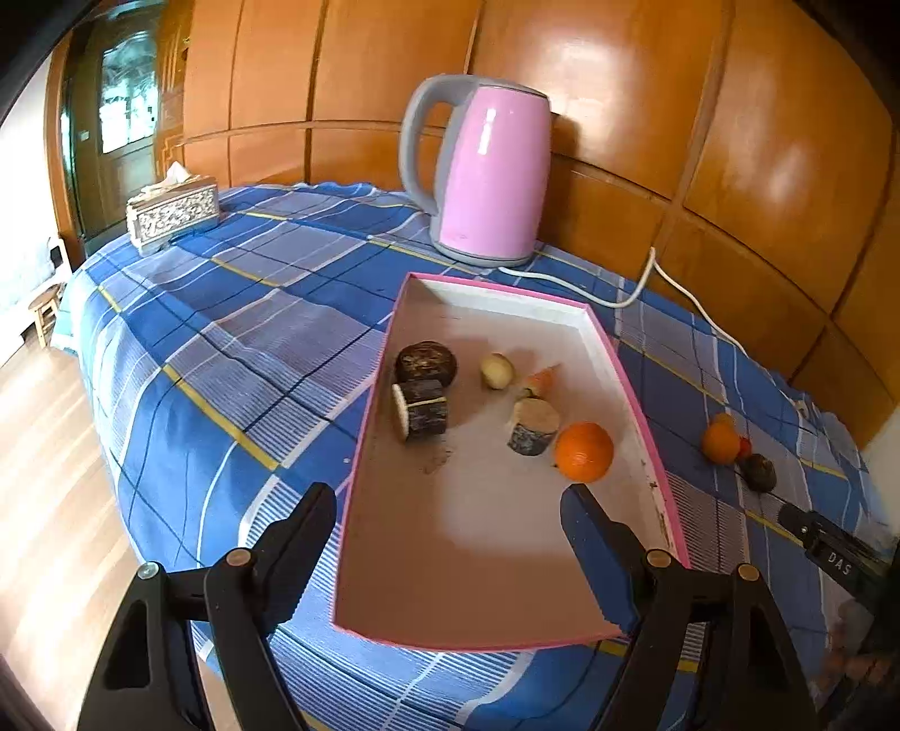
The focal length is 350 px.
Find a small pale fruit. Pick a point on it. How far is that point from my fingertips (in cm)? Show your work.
Where the fingertips would meet: pixel (446, 481), depth ≈ 13.1 cm
Small pale fruit: pixel (496, 370), depth ≈ 24.3 cm
Ahead = object depth - fingertip depth = 24.3 - 13.1 = 11.2 cm
Right of the fingertips ≈ 3.6 cm
Down from the fingertips ≈ -5.0 cm
Distance = √(ahead² + right² + down²) = √(11.2² + 3.6² + (-5.0)²) = 12.8 cm
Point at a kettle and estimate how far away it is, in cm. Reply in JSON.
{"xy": [484, 169], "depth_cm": 33.1}
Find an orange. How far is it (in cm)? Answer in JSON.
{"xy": [584, 451], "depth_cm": 18.8}
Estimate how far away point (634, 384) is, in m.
0.300
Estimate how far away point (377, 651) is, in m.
0.144
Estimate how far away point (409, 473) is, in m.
0.196
